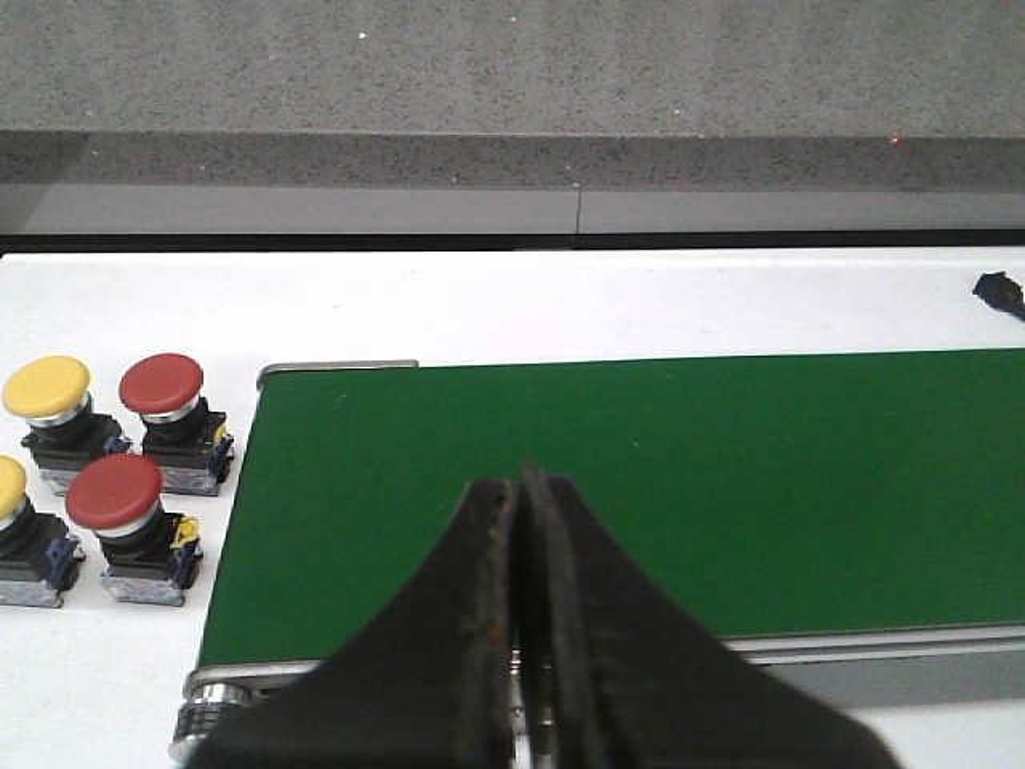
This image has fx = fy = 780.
### Does the red button at pixel (160, 386) measure less than 9 cm from side to side?
a: Yes b: No
a

### The white counter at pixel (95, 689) is how far from the yellow button at pixel (47, 386)?
a: 28.3 cm b: 6.8 cm c: 13.9 cm d: 3.3 cm
c

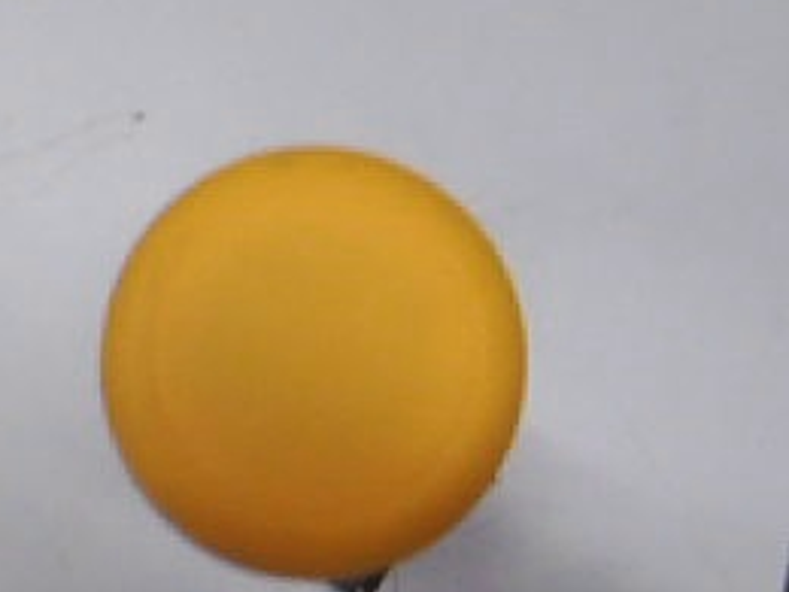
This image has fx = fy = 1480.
### Does the yellow button measure less than 8.4 cm from side to side?
a: Yes b: No
a

